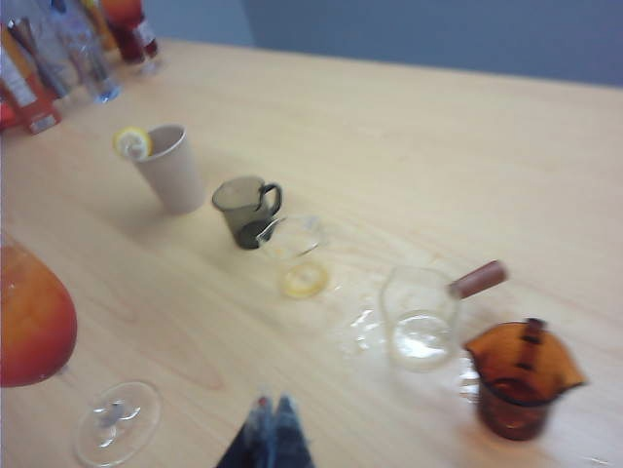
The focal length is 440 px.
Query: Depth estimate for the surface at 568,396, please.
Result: 0.315m
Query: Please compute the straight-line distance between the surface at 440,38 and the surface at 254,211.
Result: 1.647m
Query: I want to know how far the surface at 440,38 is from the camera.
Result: 1.810m
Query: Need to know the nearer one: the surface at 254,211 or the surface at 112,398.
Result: the surface at 112,398
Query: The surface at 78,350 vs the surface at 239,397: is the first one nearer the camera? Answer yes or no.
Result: no
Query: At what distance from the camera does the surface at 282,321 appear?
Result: 0.414m
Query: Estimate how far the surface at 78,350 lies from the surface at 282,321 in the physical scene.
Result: 0.208m
